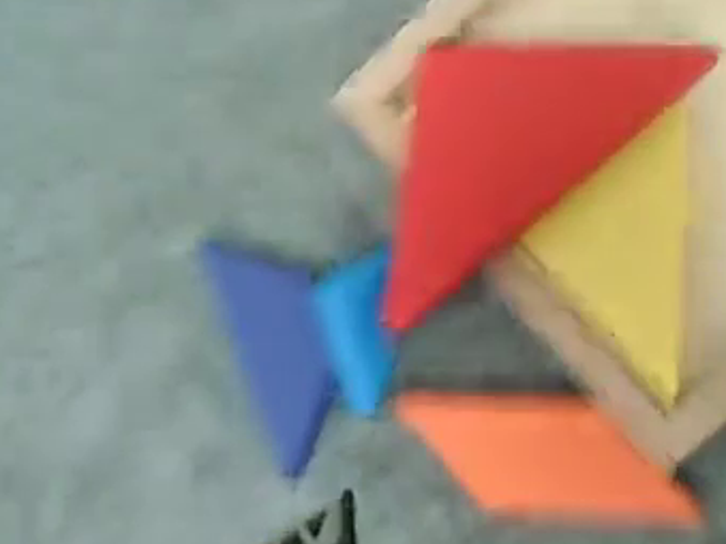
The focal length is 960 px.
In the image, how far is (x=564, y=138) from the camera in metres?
0.224

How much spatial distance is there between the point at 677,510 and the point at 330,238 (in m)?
0.111

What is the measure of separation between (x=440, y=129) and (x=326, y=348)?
6.0cm

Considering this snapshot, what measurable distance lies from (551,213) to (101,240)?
0.126m

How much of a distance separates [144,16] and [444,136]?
0.341 ft

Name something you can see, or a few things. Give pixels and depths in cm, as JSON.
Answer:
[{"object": "dark blue triangle", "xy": [273, 341], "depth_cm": 24.4}]

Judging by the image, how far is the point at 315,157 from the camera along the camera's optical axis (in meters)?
0.261

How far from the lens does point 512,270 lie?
0.753 feet

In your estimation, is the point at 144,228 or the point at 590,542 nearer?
the point at 590,542

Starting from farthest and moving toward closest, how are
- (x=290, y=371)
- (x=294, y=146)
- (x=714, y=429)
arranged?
(x=294, y=146) > (x=290, y=371) > (x=714, y=429)

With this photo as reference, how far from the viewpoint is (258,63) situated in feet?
0.892

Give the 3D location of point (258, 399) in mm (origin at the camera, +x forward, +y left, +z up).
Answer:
(243, 26, -32)

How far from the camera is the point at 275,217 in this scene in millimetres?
262

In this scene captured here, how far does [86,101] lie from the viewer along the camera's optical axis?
0.286 metres

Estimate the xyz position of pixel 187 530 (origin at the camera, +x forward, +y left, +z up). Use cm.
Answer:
(25.1, 4.5, -6.7)

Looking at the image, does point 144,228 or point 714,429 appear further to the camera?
point 144,228

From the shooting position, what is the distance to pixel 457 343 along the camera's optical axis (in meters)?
0.239

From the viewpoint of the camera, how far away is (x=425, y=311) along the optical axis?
22.7 centimetres
